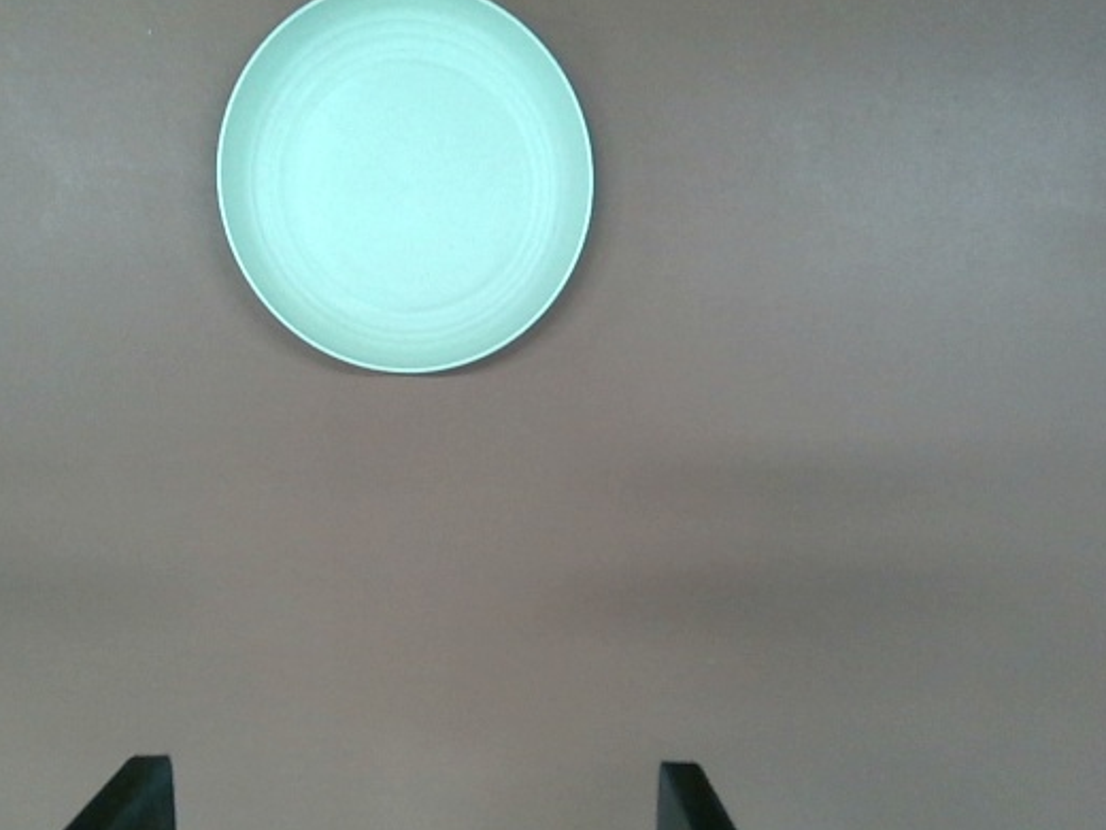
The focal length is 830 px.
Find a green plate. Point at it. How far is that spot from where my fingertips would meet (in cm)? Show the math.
Where the fingertips would meet: pixel (423, 779), depth ≈ 16.4 cm
Green plate: pixel (405, 173), depth ≈ 51.2 cm
Ahead = object depth - fingertip depth = 51.2 - 16.4 = 34.8 cm
Right of the fingertips ≈ -3.4 cm
Down from the fingertips ≈ -25.1 cm
Straight-line distance = √(ahead² + right² + down²) = √(34.8² + (-3.4)² + (-25.1)²) = 43.0 cm
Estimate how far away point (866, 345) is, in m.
0.543
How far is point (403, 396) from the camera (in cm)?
54.7
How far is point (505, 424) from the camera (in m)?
0.552
